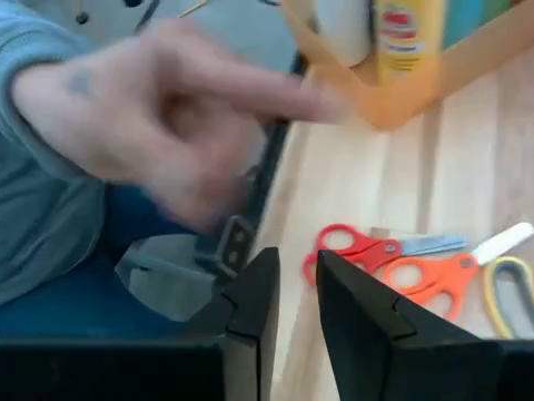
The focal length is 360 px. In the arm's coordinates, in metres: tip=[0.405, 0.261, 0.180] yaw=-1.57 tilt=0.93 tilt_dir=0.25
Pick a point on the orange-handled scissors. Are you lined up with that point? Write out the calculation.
Orange-handled scissors: pixel (448, 273)
Where the gripper would land if it went straight down: (359, 349)
Gap right in the picture ≈ 0.071 m
Gap up in the picture ≈ 0.048 m
Picture right, in the arm's axes = (cos(yaw), sin(yaw)) = (cos(-1.57), sin(-1.57)) = (0.001, -1.000)
Picture up, in the arm's axes = (-sin(yaw), cos(yaw)) = (1.000, 0.001)
Move = gap right × picture right + gap up × picture up = 0.071 × (0.001, -1.000) + 0.048 × (1.000, 0.001) = (0.048, -0.071) m
Target = tip + move = (0.405, 0.261) + (0.048, -0.071) = (0.453, 0.190) m
Length of the move = √(0.048² + (-0.071)²) = 0.086 m
Lined up (within 0.02 m)? 0.086 ≥ 0.02, so no
